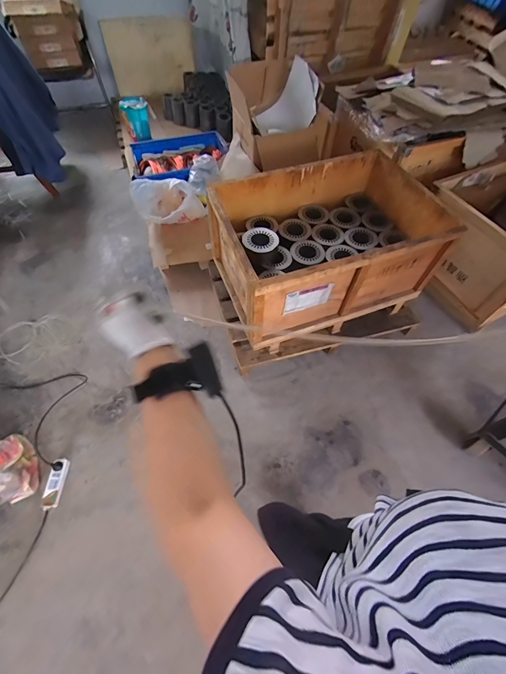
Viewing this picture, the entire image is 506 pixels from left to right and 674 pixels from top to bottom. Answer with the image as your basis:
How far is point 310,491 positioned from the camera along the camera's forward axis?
1316mm

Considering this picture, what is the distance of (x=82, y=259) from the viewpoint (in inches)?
80.86

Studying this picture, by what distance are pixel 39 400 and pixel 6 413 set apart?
0.178m

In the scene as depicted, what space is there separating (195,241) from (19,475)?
1451 millimetres

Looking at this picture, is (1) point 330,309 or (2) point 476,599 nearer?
(2) point 476,599

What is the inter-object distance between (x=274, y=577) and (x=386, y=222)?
176.0 cm

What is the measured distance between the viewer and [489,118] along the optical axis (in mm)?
1967

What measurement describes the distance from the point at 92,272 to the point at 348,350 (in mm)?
1730

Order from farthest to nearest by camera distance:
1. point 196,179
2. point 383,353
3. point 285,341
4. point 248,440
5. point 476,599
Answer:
point 196,179 → point 383,353 → point 285,341 → point 248,440 → point 476,599

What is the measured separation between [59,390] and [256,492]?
108.4 centimetres

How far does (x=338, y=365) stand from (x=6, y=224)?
2.368m

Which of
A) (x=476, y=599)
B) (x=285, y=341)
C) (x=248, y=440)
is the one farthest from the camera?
(x=285, y=341)

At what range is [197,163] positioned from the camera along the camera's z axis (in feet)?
6.889

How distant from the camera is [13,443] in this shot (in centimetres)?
129.4

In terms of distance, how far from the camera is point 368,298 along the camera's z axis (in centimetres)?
151.9

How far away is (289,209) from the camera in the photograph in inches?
65.26

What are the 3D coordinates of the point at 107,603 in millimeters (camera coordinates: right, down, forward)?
(-534, 977, 1133)

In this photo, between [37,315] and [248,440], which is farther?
[37,315]

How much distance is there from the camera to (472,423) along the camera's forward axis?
5.055ft

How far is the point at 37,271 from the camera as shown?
6.330ft

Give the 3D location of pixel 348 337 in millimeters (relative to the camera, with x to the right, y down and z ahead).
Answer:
(506, 1, 1643)

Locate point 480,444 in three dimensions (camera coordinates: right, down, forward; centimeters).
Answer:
(100.1, 47.4, 135.6)
